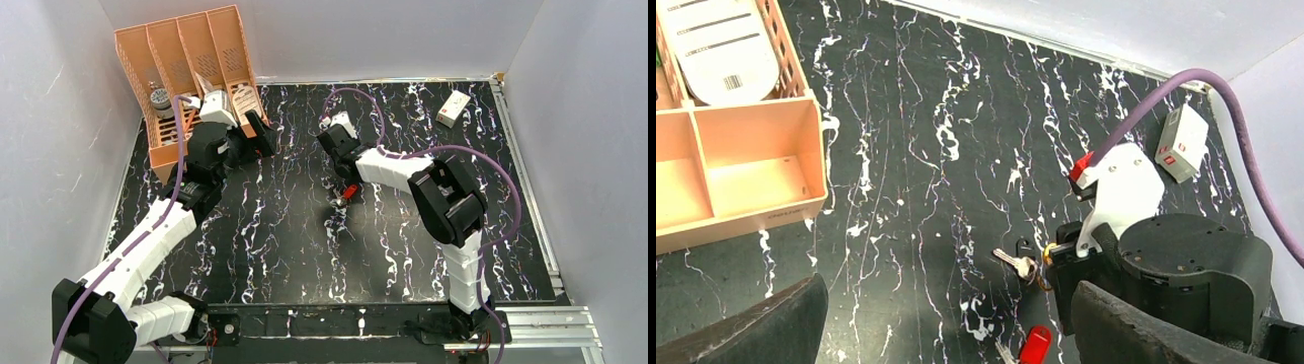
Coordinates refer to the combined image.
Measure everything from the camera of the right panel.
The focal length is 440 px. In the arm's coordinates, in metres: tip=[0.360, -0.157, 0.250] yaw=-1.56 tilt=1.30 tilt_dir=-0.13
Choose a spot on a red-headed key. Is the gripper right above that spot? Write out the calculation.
Red-headed key: pixel (1031, 349)
Going straight down, the gripper lands at: (815, 360)
Gap right in the picture ≈ 0.204 m
Gap up in the picture ≈ 0.023 m
Picture right, in the arm's axes = (cos(yaw), sin(yaw)) = (cos(-1.56), sin(-1.56)) = (0.011, -1.000)
Picture up, in the arm's axes = (-sin(yaw), cos(yaw)) = (1.000, 0.011)
Move = gap right × picture right + gap up × picture up = 0.204 × (0.011, -1.000) + 0.023 × (1.000, 0.011) = (0.025, -0.204) m
Goal = tip + move = (0.360, -0.157) + (0.025, -0.204) = (0.385, -0.361) m
Distance to move = √(0.025² + (-0.204)²) = 0.206 m
Lined up (within 0.02 m)? 0.206 ≥ 0.02, so no
